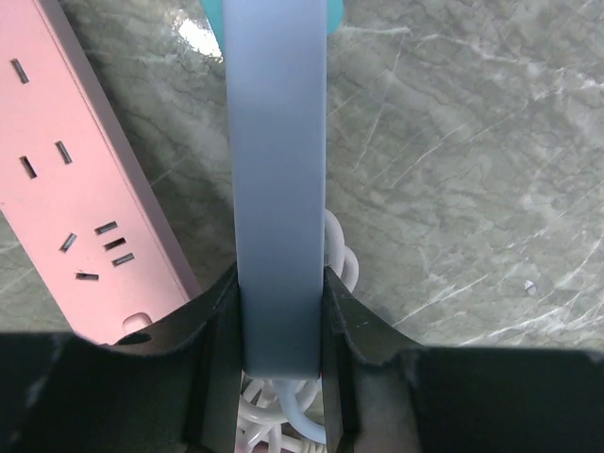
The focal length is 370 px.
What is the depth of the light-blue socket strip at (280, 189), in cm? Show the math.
Real span ≈ 2.5 cm
Opposite edges: (233, 189), (324, 189)
Apparent span = 324 - 233 = 91 px
Distance = focal length · real span / apparent span = 370 · 2.5 / 91 = 10.2 cm
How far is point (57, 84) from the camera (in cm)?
12.3
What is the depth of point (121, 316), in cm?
13.9
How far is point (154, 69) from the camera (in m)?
0.159
